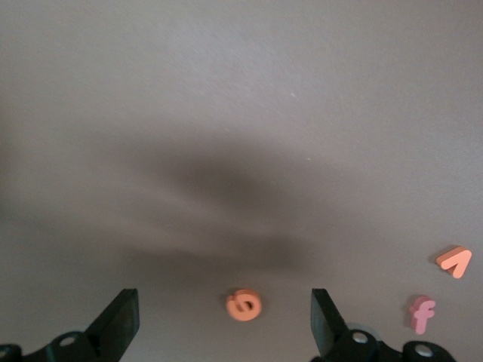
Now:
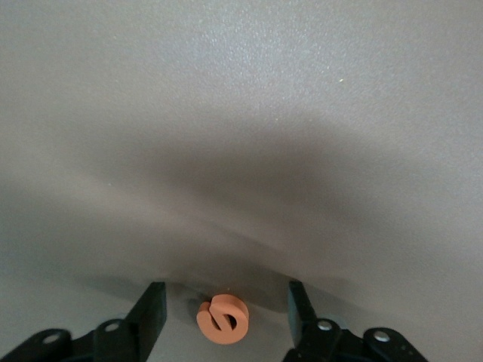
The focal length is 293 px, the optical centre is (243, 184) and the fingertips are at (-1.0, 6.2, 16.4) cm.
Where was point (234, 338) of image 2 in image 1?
[251, 316]
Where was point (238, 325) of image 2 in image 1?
[254, 307]
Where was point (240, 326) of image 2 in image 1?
[255, 308]
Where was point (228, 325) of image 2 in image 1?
[247, 308]
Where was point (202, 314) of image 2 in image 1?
[230, 302]
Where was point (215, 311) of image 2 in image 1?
[239, 300]
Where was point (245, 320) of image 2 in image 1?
[259, 304]
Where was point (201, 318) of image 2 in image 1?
[229, 305]
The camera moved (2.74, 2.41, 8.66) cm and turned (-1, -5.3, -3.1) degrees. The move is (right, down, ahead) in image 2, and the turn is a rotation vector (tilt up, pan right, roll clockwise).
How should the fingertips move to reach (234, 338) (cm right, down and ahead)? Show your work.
In image 1: (251, 316)
Lens distortion: small
With the camera's turn undone = (251, 316) rotated by (1, 5.3, 3.1) degrees = (271, 312)
Shift in x = 271 - 234 = 37 px
Pixels from centre = 271 - 243 = 28 px
Depth = (focal length * move right - pixels from centre * move ahead) / shift = (293 * 2.74 - 28 * 8.66) / 37 = (802.82 - 242.48) / 37 = 560.34 / 37 = 15.1 cm
Right of the camera = (x - centre x) * depth / focal length = (234 - 243) * 15.1 / 293 = -0.5 cm
Down from the camera = (y - centre y) * depth / focal length = (338 - 184) * 15.1 / 293 = 7.9 cm
From the fingertips = (right, down, depth) - fingertips = (-0.5, 7.9, 15.1) - (-1.0, 6.2, 16.4) = (0.5, 1.7, -1.3) cm
Between the fingers? maybe
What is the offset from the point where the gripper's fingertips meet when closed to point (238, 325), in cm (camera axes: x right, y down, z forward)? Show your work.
In image 1: (254, 307)
Lens distortion: small
With the camera's turn undone = (254, 307) rotated by (1, 5.3, 3.1) degrees = (275, 303)
Shift in x = 275 - 238 = 37 px
Pixels from centre = 275 - 243 = 32 px
Depth = (focal length * move right - pixels from centre * move ahead) / shift = (293 * 2.74 - 32 * 8.66) / 37 = (802.82 - 277.12) / 37 = 525.7 / 37 = 14.2 cm
Right of the camera = (x - centre x) * depth / focal length = (238 - 243) * 14.2 / 293 = -0.2 cm
Down from the camera = (y - centre y) * depth / focal length = (325 - 184) * 14.2 / 293 = 6.8 cm
From the fingertips = (right, down, depth) - fingertips = (-0.2, 6.8, 14.2) - (-1.0, 6.2, 16.4) = (0.8, 0.6, -2.2) cm
Between the fingers? yes
